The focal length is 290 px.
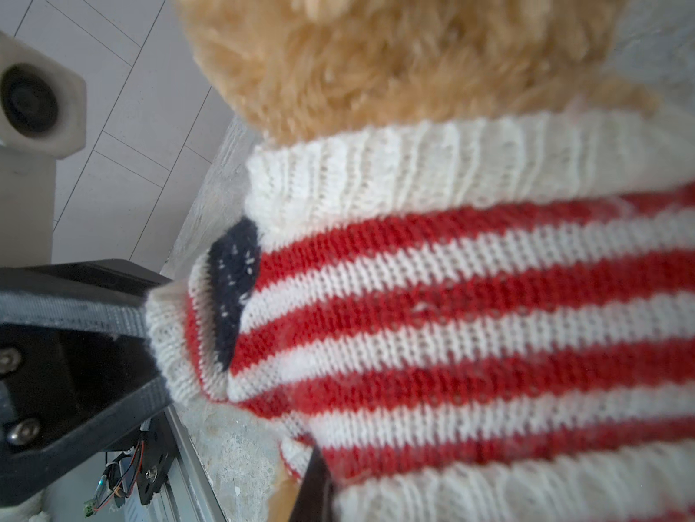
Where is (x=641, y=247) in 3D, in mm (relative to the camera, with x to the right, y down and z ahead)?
(49, -2, 52)

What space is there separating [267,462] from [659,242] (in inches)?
10.89

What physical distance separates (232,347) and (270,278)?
2.4cm

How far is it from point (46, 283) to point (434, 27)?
0.388 feet

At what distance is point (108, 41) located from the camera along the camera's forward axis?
52.3cm

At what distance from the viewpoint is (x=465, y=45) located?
0.055m

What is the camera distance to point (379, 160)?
5.4 centimetres

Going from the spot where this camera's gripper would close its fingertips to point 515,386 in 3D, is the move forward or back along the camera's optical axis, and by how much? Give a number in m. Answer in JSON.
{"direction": "back", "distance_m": 0.039}

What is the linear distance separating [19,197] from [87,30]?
612 mm

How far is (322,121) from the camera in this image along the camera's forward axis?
2.25 inches

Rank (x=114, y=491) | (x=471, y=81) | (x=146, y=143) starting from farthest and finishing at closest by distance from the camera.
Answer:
(x=146, y=143) > (x=114, y=491) > (x=471, y=81)

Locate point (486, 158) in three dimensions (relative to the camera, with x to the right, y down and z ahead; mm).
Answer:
(23, -16, 52)

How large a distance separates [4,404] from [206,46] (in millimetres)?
109

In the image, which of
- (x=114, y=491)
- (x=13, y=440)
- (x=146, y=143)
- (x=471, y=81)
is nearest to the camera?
(x=471, y=81)

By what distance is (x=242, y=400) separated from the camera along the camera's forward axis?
0.076 metres

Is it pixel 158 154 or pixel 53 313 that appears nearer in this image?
pixel 53 313

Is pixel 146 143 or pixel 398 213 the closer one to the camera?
pixel 398 213

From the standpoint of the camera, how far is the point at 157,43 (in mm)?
566

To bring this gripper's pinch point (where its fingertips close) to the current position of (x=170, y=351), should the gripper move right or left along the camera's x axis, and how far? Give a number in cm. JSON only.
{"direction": "left", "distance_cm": 4.6}

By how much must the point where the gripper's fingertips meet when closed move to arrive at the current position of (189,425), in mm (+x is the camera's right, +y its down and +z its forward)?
(-183, 126, 240)

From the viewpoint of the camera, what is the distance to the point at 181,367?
8.0 centimetres

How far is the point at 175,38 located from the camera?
0.583 m

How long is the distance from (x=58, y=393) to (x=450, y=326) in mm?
127

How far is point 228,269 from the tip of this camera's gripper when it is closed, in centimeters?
6.2

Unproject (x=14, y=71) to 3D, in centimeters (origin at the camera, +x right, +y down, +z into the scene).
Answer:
(-11.2, -6.0, 9.9)

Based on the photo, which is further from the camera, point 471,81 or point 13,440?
point 13,440

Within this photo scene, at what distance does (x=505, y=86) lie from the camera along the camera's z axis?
0.054 m
